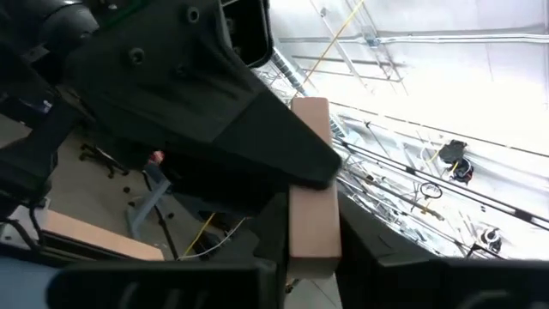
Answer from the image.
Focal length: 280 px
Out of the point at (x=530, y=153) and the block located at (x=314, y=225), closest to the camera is the block located at (x=314, y=225).
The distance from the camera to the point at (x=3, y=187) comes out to 0.40 metres.
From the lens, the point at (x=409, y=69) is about 3.18 metres away.
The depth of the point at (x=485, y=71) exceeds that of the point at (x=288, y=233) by 2.49 metres.
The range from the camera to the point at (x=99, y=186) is 2.87 metres.
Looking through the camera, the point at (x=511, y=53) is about 2.29 metres away.
